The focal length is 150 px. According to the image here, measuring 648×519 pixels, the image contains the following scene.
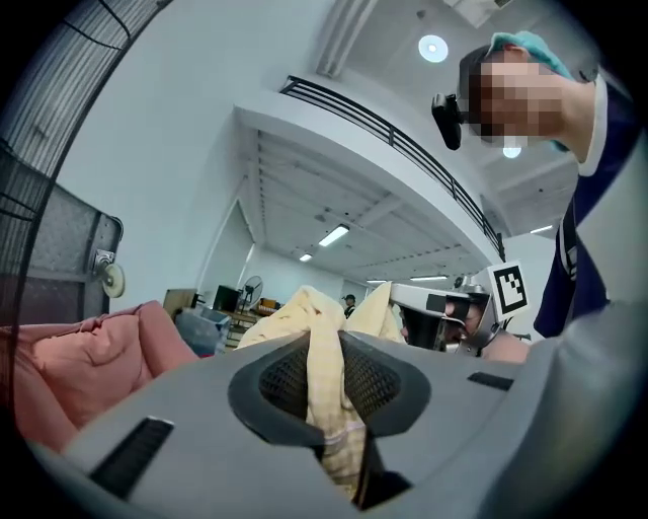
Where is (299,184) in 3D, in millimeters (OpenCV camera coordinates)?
(-389, -1178, 2343)

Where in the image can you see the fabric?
(327, 391)

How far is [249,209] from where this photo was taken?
313.9 cm

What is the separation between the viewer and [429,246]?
3.00 metres

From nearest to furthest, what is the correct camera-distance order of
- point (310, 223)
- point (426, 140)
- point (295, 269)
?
1. point (426, 140)
2. point (310, 223)
3. point (295, 269)

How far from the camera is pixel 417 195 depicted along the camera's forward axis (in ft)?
5.00

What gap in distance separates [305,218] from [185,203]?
256.8 cm

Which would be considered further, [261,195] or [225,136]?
[261,195]

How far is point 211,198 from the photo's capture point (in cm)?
140.4

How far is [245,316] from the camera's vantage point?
240.5 centimetres

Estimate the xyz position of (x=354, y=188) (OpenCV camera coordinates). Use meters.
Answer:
(0.460, -1.007, 2.089)

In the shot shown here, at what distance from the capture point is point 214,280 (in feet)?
8.91

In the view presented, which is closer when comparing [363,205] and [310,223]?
[363,205]

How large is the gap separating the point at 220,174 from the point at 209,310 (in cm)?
168.7

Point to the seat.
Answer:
[76, 360]

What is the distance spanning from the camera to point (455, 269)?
3638mm

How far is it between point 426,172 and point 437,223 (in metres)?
0.88

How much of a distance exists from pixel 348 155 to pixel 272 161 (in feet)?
4.01

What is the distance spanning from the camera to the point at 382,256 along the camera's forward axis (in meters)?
4.39
